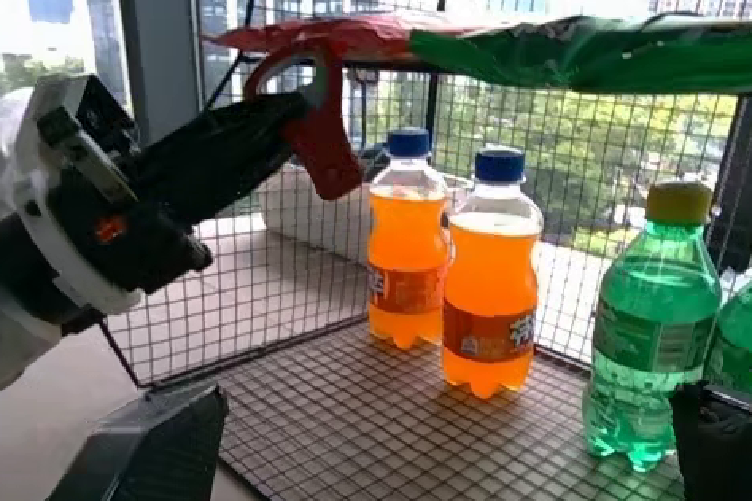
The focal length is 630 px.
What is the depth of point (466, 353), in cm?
38.2
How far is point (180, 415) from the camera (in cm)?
8.3
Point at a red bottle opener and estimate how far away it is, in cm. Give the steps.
Position in the image: (317, 135)
Opposite edges: (274, 53), (363, 175)
Apparent size = √((363 − 274)² + (175 − 53)²) = 151 px
True size ≈ 6.4 cm
Distance from the camera = focal length × true size / apparent size = 630 × 6.4 / 151 = 26.7 cm
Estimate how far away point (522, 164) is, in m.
0.357
